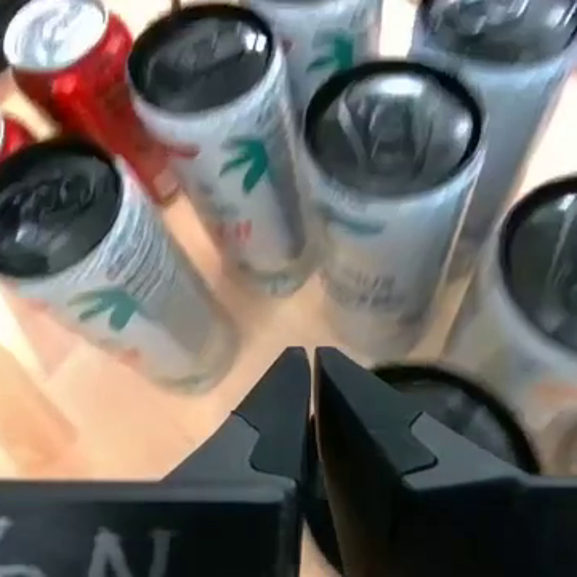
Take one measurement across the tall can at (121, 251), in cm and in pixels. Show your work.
True span ≈ 4.9 cm
Endpoints: (72, 326), (152, 206)
Span in pixels = √((152 - 72)² + (326 - 206)²) = 144 px
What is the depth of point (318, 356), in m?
0.10
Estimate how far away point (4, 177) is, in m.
0.17
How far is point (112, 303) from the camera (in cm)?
17.5
